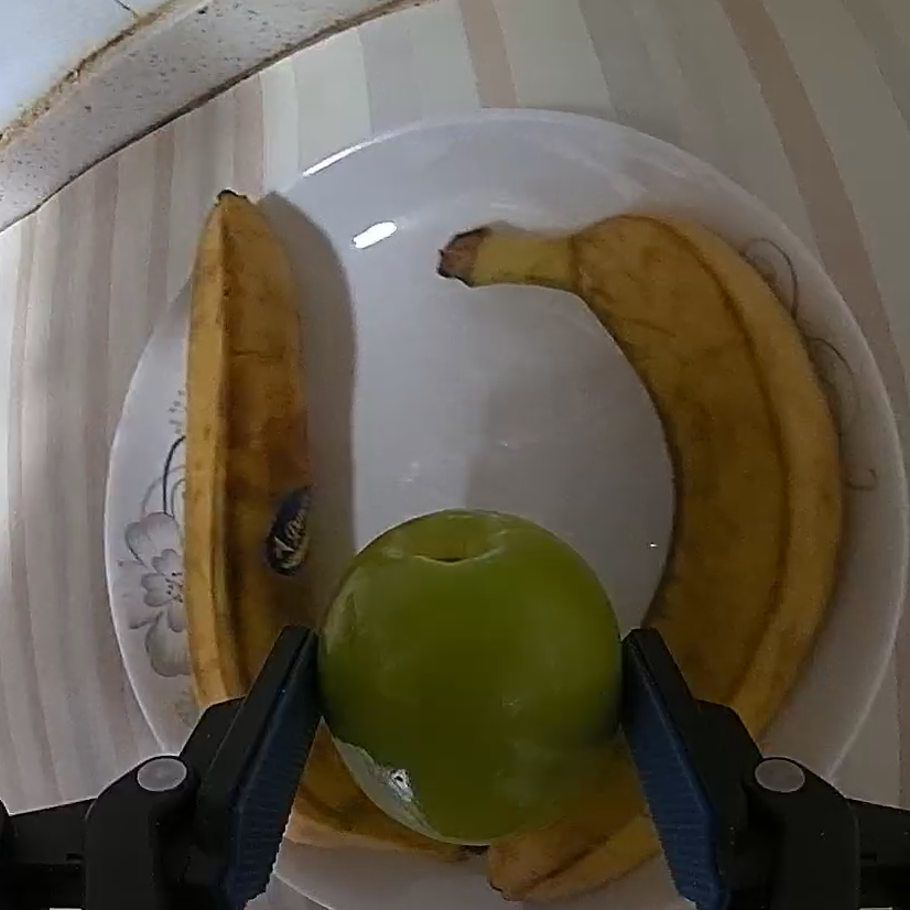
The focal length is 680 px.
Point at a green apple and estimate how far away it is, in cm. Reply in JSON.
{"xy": [469, 637], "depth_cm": 10.0}
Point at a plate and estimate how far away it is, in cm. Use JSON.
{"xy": [445, 393], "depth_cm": 17.9}
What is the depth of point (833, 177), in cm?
15.3
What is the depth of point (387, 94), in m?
0.205
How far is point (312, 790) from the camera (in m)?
0.148
